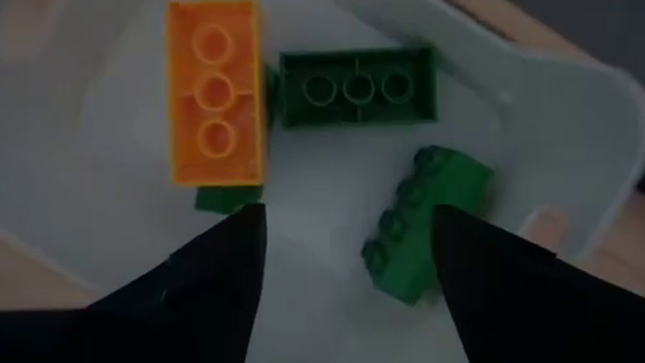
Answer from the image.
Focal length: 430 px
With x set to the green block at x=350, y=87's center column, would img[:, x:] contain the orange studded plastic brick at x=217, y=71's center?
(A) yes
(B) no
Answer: (B) no
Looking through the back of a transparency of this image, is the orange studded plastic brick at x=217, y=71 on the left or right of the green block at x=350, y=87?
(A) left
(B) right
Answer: (B) right
